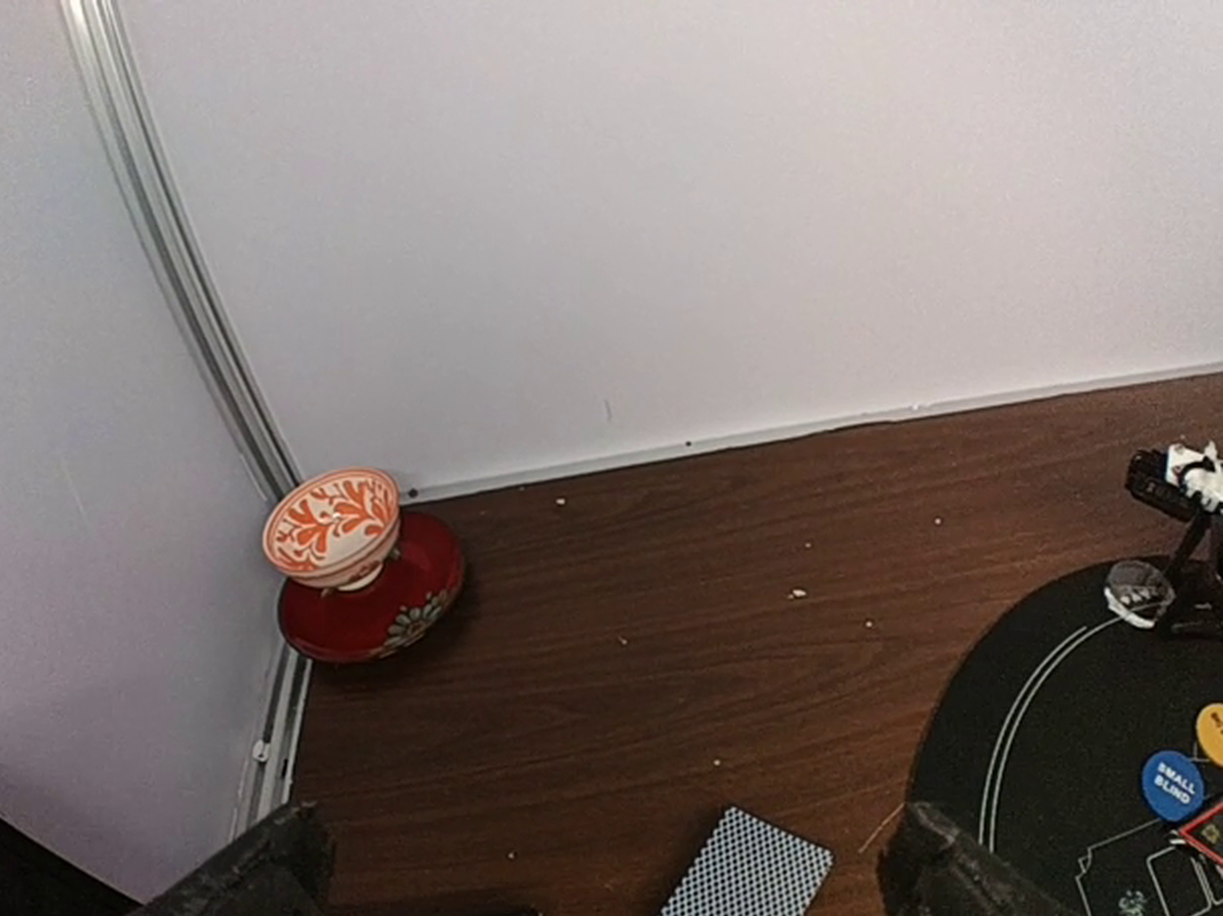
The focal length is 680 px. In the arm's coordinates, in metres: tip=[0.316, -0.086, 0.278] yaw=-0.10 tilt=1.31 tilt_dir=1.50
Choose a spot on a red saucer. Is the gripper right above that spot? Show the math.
Red saucer: at (364, 623)
Spot straight below the gripper: below the image
Error right in the image ≈ -0.216 m
Error up in the image ≈ 0.284 m
Image right, in the arm's axes = (cos(yaw), sin(yaw)) = (cos(-0.10), sin(-0.10)) = (0.995, -0.100)
Image up, in the arm's axes = (-sin(yaw), cos(yaw)) = (0.100, 0.995)
Move = error right × image right + error up × image up = -0.216 × (0.995, -0.100) + 0.284 × (0.100, 0.995) = (-0.187, 0.304) m
New position = tip + move = (0.316, -0.086) + (-0.187, 0.304) = (0.129, 0.218) m
Length of the move = √((-0.187)² + 0.304²) = 0.357 m
Lined up (within 0.02 m)? 0.357 ≥ 0.02, so no
